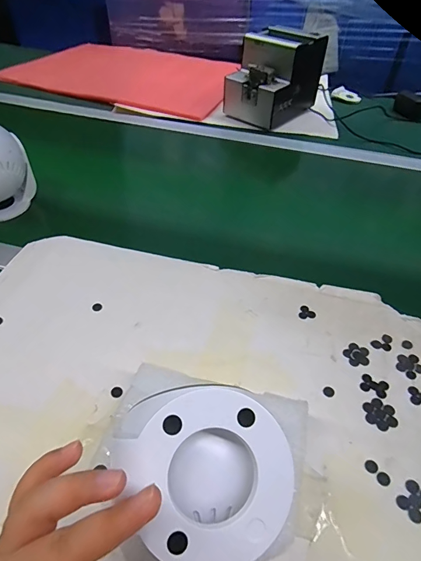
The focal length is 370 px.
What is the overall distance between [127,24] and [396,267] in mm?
1188

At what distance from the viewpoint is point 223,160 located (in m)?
1.35

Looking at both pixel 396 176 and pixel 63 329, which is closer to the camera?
pixel 63 329

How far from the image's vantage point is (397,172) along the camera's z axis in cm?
121.7

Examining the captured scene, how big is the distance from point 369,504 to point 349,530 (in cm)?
2.7

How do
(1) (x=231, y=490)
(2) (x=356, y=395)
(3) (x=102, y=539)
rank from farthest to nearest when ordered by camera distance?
(2) (x=356, y=395) > (1) (x=231, y=490) > (3) (x=102, y=539)

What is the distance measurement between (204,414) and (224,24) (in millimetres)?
1127

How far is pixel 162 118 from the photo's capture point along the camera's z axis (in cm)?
79.0

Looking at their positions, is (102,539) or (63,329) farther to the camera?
(63,329)

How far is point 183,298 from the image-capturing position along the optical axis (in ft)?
1.40

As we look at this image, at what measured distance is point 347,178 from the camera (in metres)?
1.23

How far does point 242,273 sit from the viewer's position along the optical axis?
1.497 feet

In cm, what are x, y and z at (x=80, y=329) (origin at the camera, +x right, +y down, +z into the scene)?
(-13.8, 5.2, 39.5)

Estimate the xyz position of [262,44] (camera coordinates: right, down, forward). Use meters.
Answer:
(0.102, -0.463, 0.727)

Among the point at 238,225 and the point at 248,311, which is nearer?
the point at 248,311

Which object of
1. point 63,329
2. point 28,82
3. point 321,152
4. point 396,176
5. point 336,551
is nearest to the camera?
point 336,551

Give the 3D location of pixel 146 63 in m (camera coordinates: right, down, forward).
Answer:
(-0.170, -0.577, 0.985)

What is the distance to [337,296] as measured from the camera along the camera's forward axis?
17.10 inches

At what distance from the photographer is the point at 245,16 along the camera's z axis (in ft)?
3.28

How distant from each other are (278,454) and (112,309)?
0.26 m

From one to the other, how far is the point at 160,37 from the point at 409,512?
1.22m

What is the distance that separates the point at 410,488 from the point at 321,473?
7.1cm

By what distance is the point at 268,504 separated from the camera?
0.19 meters
